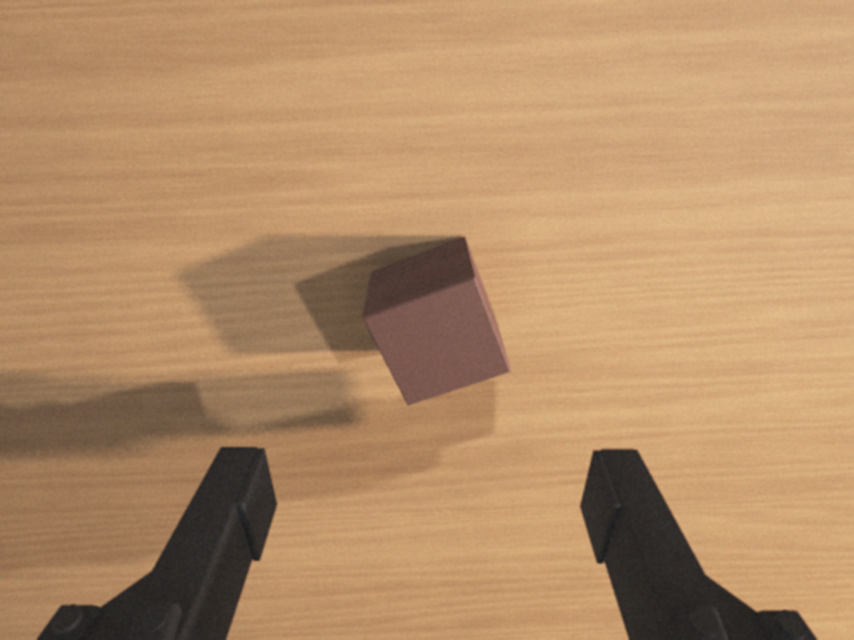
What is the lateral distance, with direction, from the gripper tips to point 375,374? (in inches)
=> I'd say 0.7 inches to the left.
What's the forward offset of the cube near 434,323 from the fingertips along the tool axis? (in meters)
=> 0.012 meters.
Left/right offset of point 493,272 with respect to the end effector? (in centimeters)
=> Something like 1.8 centimeters to the right.
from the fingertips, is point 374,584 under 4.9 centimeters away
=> no
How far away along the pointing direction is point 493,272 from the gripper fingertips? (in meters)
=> That'd be 0.041 meters.
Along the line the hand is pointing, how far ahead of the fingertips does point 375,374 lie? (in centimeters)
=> 3.8 centimeters from the fingertips.
